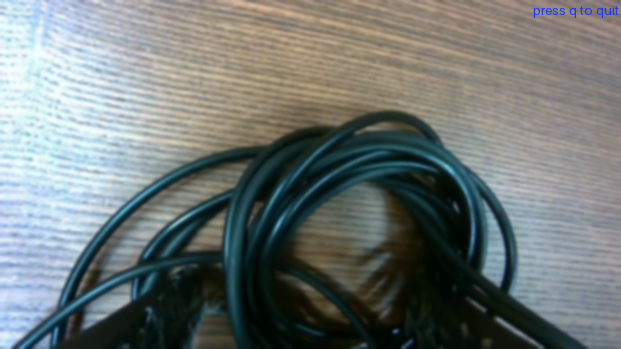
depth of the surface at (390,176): 0.10 m
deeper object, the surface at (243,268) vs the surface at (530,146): the surface at (530,146)
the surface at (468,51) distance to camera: 0.12 m
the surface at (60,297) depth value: 0.09 m
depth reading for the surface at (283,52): 0.10 m
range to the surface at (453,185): 0.09 m
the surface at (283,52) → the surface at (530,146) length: 0.11 m
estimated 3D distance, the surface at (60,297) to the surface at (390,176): 0.10 m
